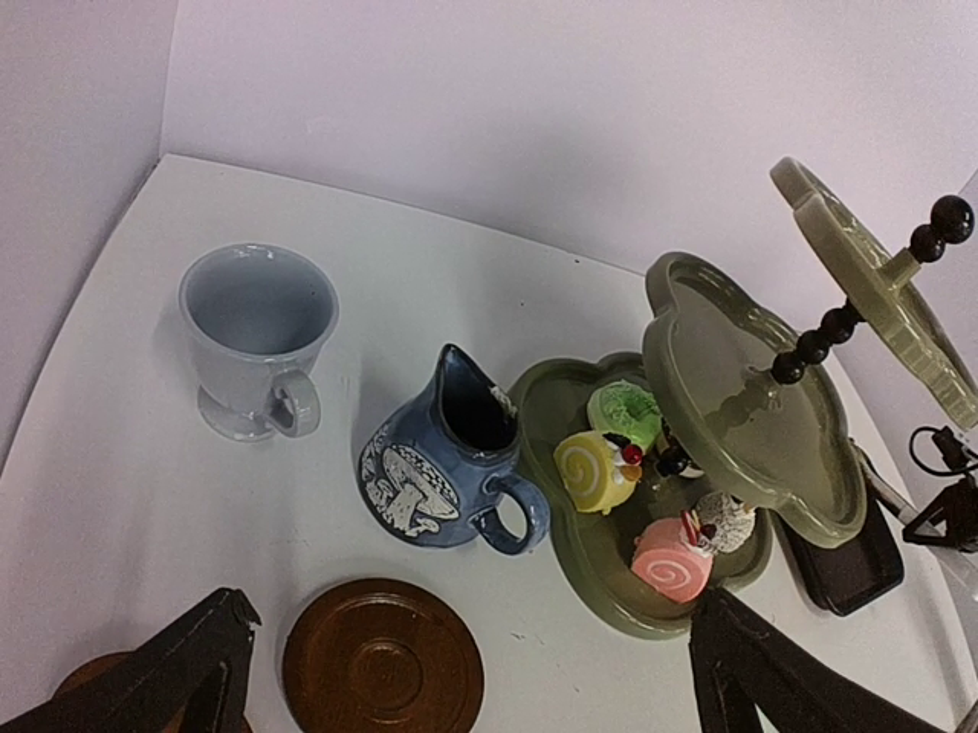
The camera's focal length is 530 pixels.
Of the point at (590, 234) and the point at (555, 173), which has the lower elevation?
point at (590, 234)
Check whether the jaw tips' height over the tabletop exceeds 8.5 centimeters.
yep
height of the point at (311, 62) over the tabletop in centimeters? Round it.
12
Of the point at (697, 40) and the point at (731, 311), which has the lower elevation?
point at (731, 311)
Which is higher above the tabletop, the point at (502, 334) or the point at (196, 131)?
point at (196, 131)
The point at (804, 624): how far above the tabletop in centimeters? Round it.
0
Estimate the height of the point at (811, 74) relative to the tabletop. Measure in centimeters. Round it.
35
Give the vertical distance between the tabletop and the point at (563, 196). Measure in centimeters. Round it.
6
